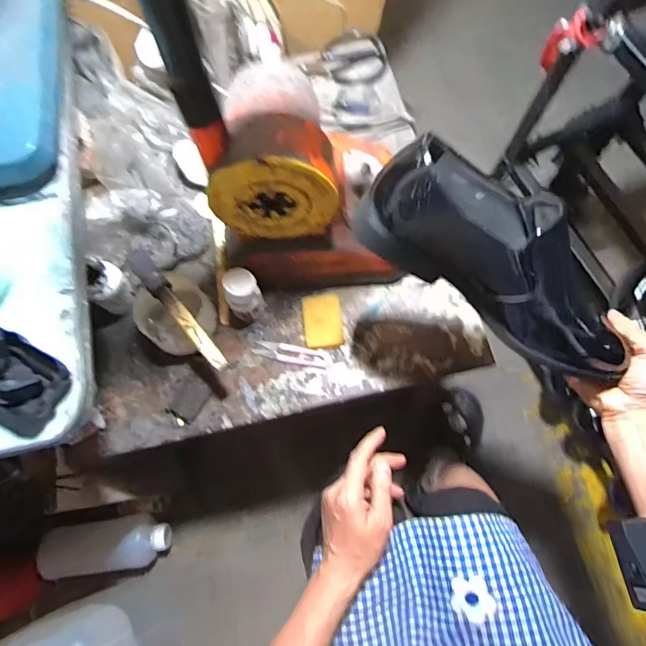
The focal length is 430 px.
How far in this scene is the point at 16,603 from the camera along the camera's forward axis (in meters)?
0.761

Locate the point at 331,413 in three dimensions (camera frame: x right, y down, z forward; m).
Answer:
(0.019, 0.200, 0.956)

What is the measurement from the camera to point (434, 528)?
428mm

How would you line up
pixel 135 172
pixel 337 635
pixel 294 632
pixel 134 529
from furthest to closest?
pixel 134 529, pixel 135 172, pixel 337 635, pixel 294 632

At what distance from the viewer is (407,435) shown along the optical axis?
2.985 ft

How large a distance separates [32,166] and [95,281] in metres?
0.143

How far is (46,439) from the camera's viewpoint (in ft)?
1.150

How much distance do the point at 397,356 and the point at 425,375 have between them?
42 millimetres

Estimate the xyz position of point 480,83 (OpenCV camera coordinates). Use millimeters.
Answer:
(429, -653, 1174)

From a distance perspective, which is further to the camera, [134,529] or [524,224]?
[134,529]

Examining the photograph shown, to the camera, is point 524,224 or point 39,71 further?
point 39,71

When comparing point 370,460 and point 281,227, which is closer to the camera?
point 370,460

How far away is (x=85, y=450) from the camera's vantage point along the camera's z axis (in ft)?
2.013

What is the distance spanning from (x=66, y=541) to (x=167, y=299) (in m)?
0.555

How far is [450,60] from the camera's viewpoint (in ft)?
4.219

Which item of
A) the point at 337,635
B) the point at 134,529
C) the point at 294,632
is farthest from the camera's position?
the point at 134,529

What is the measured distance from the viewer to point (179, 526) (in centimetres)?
83.1

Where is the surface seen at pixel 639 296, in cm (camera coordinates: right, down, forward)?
(41.7, -3.5, 56.7)

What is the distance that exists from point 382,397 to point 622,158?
2.027 feet

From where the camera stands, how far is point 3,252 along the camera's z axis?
386mm

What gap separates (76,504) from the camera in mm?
521

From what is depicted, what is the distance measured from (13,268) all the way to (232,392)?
26.7 centimetres

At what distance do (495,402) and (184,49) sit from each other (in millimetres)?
848
